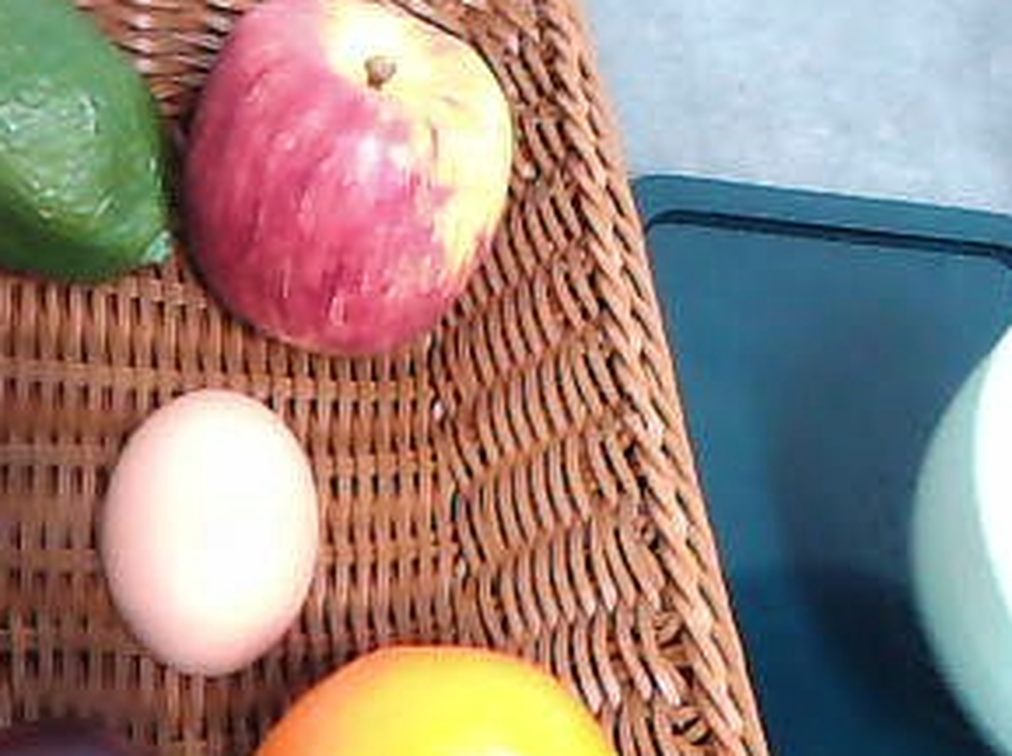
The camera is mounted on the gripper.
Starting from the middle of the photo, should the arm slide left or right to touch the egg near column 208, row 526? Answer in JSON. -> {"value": "left"}
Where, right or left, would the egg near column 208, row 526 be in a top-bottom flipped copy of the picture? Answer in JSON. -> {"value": "left"}
